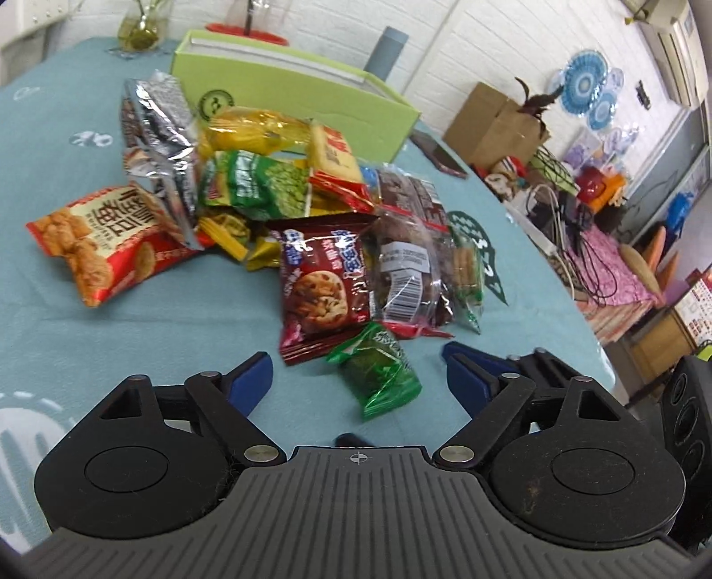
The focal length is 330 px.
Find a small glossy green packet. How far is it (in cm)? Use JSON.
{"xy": [378, 379], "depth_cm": 16.7}
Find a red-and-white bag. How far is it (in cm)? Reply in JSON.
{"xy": [103, 236], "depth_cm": 13.7}
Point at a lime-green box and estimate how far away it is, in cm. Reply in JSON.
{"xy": [312, 85], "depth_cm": 27.2}
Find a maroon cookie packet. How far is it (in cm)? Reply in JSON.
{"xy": [323, 285], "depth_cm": 17.9}
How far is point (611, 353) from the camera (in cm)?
196.6
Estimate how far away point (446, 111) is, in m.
0.926
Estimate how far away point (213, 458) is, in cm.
5.7
